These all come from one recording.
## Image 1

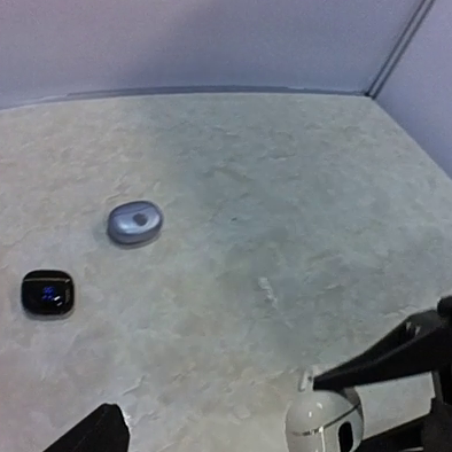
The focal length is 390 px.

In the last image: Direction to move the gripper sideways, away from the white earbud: left.
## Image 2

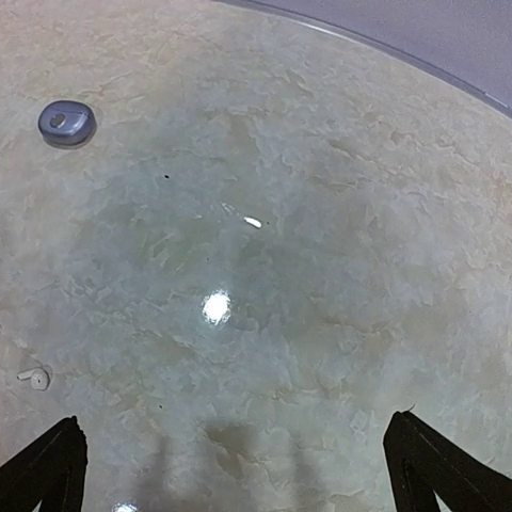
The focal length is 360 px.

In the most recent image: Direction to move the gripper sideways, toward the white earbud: left.
